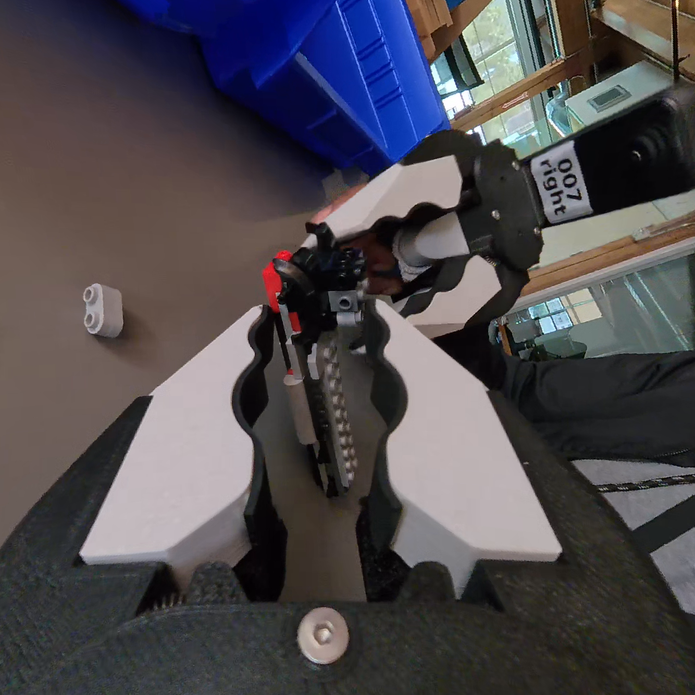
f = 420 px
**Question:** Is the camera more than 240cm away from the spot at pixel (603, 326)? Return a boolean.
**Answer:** true

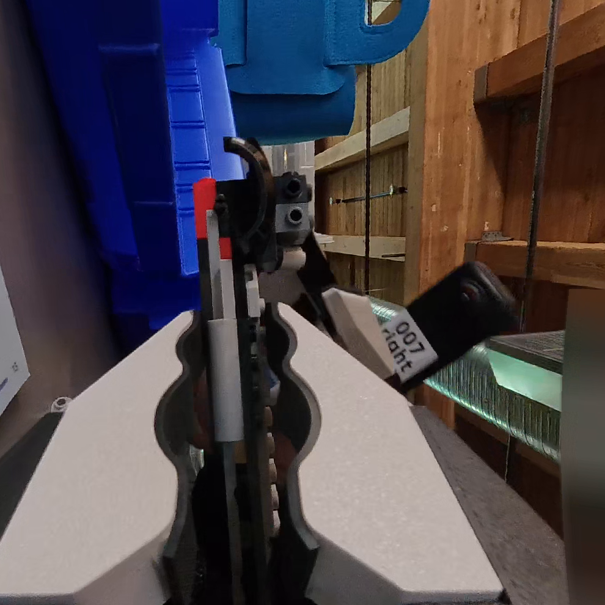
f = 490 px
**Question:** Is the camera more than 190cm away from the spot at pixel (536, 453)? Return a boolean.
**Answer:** true

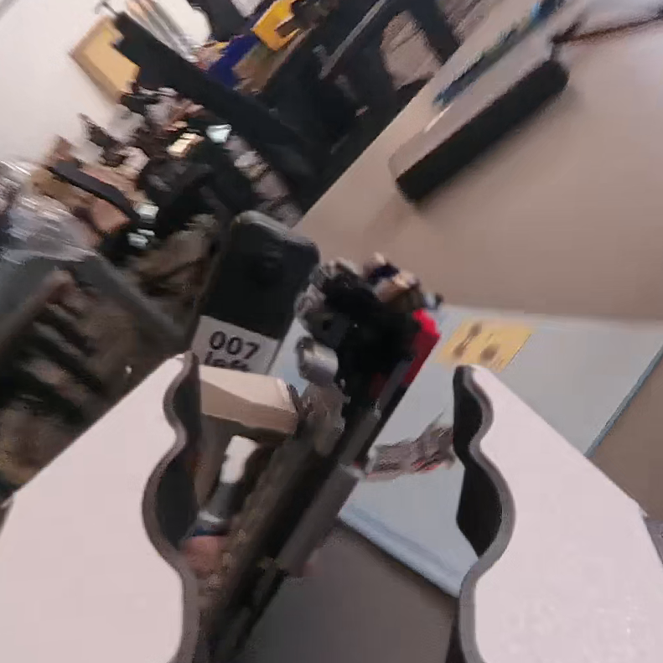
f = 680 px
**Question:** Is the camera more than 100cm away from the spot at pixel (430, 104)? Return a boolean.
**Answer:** false

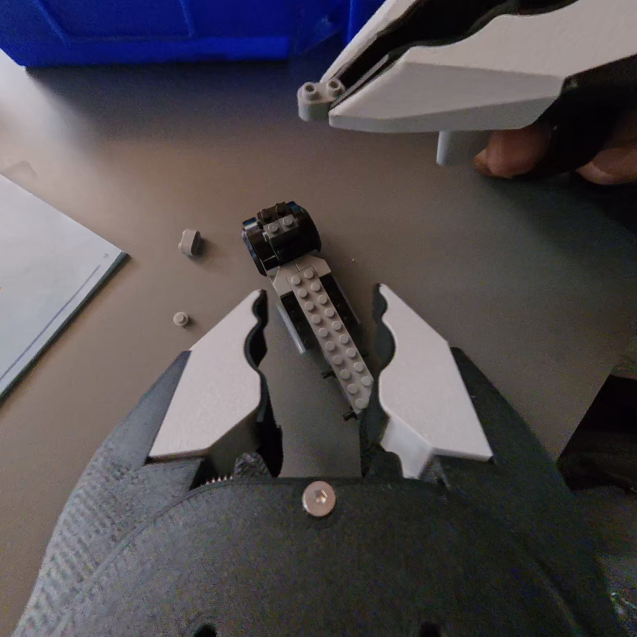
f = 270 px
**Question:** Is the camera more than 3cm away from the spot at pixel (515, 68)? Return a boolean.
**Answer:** true

